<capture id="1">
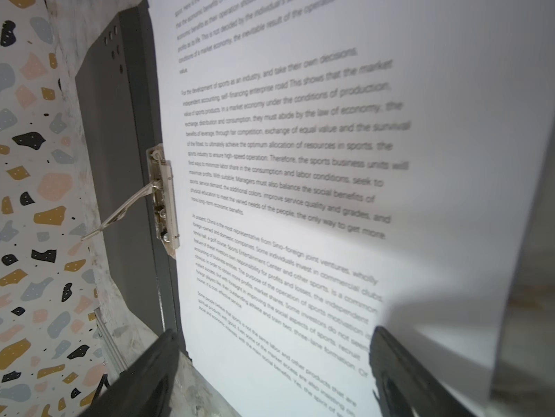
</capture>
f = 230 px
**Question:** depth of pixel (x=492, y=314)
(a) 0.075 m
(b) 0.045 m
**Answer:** (a)

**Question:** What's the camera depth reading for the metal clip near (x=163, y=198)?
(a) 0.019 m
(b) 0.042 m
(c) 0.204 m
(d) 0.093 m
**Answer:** (c)

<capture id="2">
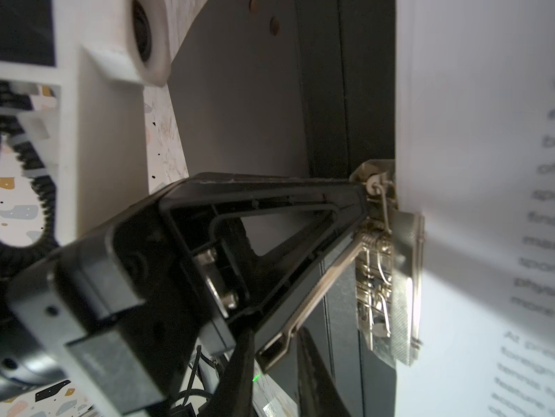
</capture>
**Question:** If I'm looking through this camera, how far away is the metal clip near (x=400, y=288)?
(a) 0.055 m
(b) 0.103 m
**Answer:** (b)

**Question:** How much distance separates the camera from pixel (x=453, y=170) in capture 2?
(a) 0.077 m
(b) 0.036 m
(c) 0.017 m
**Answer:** (a)

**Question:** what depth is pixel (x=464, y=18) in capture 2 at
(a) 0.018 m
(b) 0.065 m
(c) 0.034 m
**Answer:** (b)

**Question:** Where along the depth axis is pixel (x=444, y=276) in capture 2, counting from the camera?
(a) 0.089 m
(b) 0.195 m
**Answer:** (a)

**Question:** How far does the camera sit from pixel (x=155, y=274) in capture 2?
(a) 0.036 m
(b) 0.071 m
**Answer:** (b)

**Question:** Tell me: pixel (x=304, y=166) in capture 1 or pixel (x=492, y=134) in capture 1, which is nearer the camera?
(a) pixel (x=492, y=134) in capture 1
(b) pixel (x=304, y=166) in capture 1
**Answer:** (a)

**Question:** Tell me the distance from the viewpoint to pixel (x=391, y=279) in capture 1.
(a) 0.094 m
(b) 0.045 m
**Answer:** (a)

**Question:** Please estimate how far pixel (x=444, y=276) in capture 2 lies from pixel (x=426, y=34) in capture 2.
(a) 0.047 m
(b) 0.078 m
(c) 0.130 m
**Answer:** (b)

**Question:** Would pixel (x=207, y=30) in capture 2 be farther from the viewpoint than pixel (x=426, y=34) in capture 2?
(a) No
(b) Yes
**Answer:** (b)

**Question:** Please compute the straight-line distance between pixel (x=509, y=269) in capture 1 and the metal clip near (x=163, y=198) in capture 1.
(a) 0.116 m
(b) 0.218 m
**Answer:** (b)

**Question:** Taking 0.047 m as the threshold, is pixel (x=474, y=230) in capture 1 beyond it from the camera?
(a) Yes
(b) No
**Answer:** (a)

